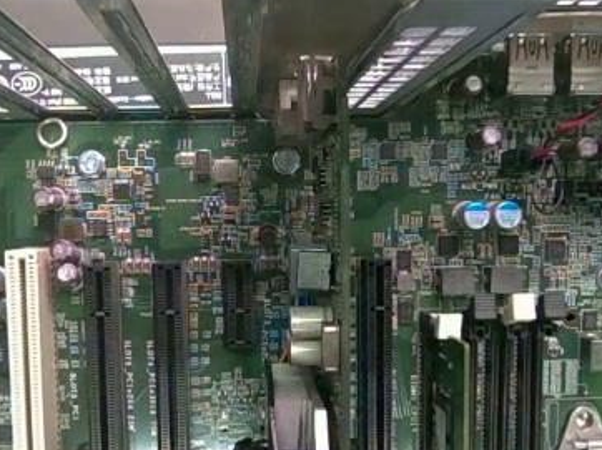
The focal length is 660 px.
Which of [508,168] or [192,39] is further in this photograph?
[508,168]

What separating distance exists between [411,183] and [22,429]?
136 mm

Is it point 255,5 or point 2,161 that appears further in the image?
point 2,161

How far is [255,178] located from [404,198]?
46 mm

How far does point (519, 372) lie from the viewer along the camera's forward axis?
204 mm

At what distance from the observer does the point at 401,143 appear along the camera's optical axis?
0.662 ft

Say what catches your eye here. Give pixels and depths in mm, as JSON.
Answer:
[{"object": "motherboard", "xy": [231, 203], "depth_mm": 197}]

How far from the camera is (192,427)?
0.196 m

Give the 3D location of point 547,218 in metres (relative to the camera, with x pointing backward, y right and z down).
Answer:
(-0.206, 0.076, -0.002)

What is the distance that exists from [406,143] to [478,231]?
0.114 ft

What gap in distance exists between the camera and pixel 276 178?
199 millimetres

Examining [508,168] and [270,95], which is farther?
[508,168]

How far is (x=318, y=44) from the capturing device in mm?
120

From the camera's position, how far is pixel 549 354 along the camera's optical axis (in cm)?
20.6

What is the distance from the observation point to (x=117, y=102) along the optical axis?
178 millimetres

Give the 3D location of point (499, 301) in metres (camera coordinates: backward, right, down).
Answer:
(-0.193, 0.058, 0.022)

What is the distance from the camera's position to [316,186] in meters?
0.196
